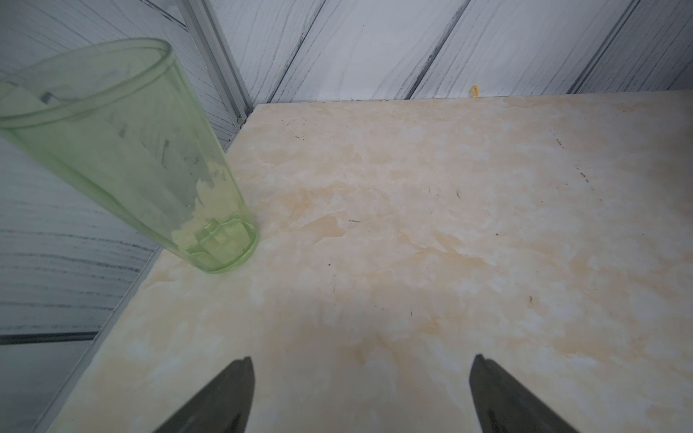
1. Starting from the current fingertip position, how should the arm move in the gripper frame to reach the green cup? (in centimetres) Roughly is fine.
left by 11 centimetres; up by 8 centimetres; forward by 5 centimetres
